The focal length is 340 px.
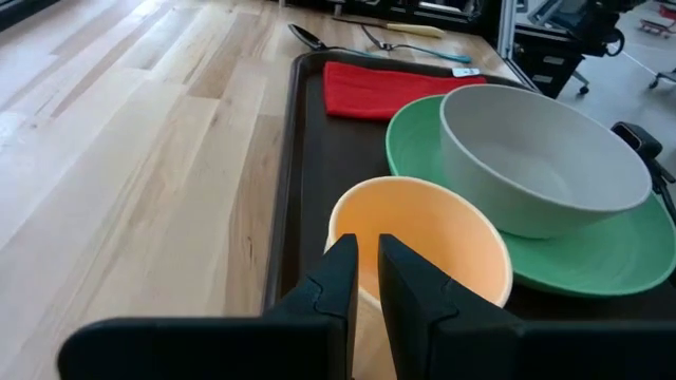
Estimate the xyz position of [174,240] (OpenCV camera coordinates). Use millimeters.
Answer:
(-119, 34, 245)

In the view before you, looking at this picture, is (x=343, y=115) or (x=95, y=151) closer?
(x=95, y=151)

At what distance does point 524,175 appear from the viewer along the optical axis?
347 millimetres

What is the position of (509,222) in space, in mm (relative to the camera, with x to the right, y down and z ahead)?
(130, 22, 262)

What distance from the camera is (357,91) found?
430 millimetres

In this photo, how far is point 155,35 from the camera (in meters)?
0.476

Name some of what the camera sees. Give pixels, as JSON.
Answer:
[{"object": "smooth orange plastic cup", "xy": [424, 248]}]

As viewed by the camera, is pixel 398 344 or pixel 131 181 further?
pixel 131 181

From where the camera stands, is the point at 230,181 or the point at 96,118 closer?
the point at 230,181

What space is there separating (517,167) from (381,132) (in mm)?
147

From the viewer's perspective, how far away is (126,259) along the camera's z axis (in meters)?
0.228

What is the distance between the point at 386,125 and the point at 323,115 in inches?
2.89

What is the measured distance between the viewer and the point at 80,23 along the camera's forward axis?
0.466 m

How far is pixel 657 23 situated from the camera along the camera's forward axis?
16.518 ft

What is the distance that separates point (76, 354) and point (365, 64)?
0.491m

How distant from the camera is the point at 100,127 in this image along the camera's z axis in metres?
0.320

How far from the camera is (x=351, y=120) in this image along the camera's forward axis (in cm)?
39.5

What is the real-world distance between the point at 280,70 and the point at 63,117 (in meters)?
0.249
